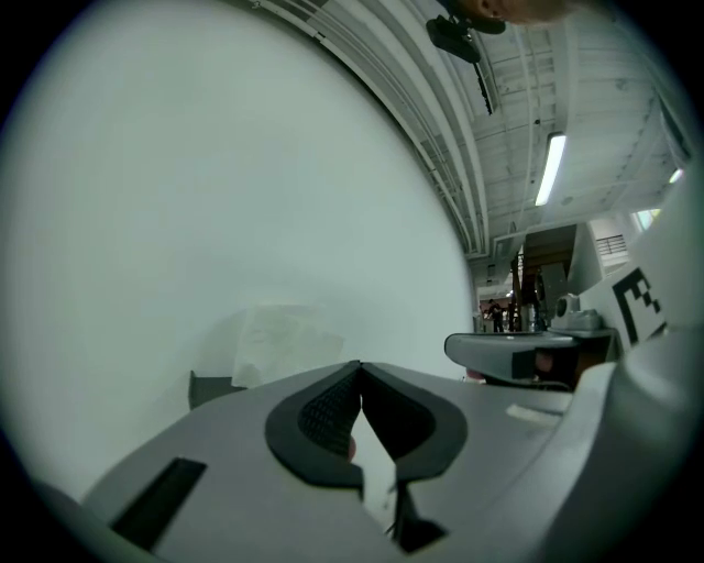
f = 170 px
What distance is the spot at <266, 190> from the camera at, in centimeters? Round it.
25cm.

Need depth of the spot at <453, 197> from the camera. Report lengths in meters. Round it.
The spot at <453, 197> sits about 1.74m away.

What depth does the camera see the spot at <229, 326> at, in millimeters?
186mm or so.

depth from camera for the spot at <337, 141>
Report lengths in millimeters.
420mm.

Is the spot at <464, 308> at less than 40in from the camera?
No.

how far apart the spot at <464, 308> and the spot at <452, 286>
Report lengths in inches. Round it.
roughly 34in

